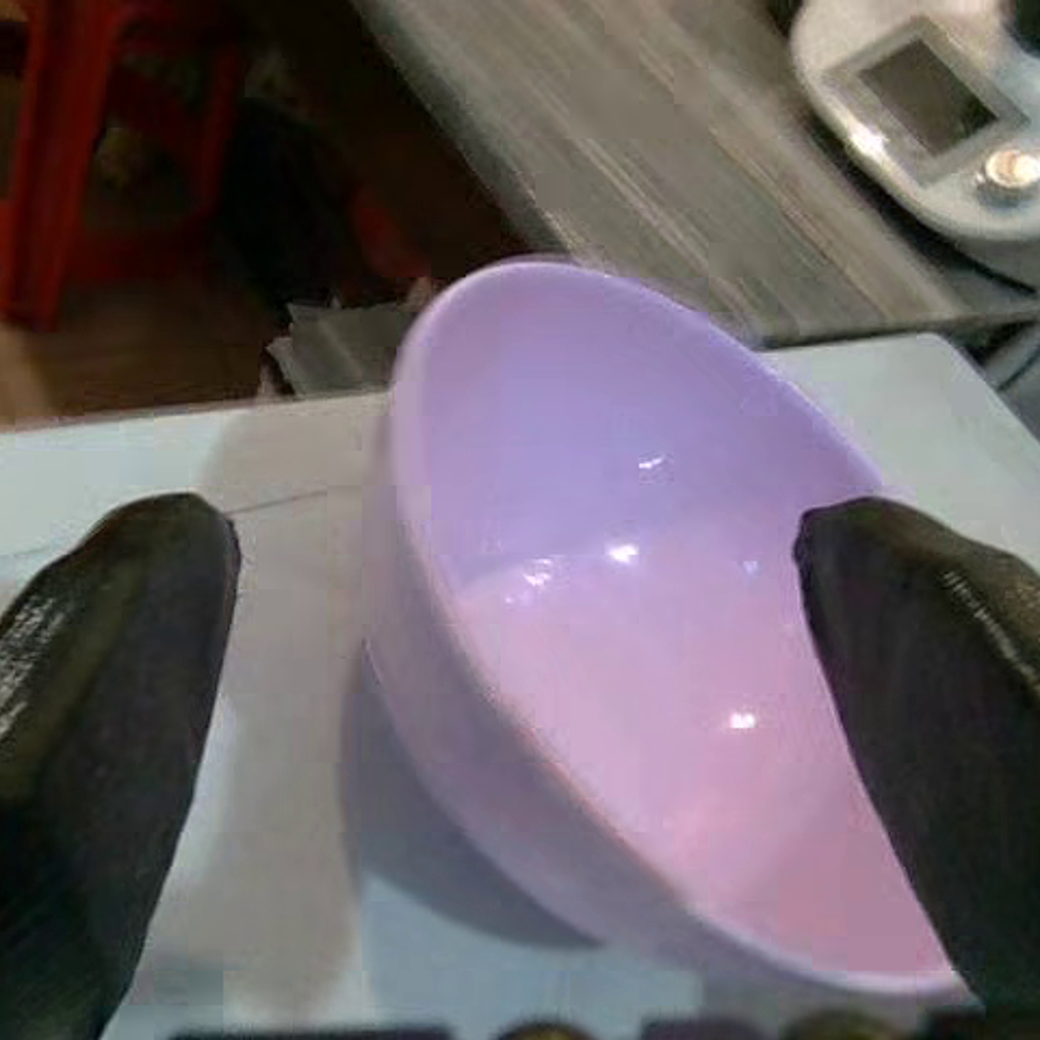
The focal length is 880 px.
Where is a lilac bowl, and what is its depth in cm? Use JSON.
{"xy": [599, 475], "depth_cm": 20.3}
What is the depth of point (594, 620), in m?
0.208
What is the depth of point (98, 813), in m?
0.064
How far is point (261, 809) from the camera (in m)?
0.147
